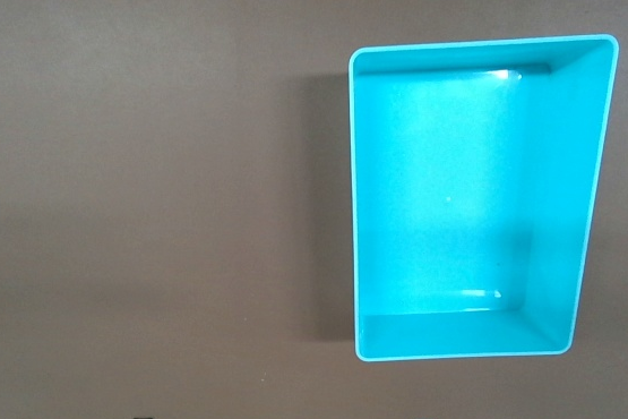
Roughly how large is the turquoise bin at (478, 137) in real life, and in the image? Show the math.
Physical size: about 32.2 cm
Opposite edges: (482, 42), (490, 355)
Apparent size = sqrt((490 - 482)^2 + (355 - 42)^2) = 313 px
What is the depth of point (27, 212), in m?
0.550
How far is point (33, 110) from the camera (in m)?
0.511
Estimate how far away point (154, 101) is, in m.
0.507
